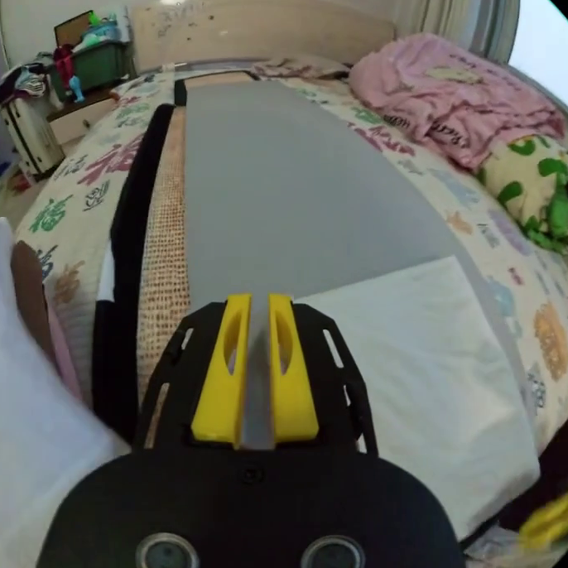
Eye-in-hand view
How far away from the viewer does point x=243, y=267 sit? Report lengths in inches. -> 12.6 in.
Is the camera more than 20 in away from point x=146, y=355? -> No.
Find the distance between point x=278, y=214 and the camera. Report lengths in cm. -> 38.9 cm.
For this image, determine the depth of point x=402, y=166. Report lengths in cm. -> 59.7 cm.
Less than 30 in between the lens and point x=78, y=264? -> Yes.
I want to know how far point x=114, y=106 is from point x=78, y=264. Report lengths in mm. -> 1277 mm.
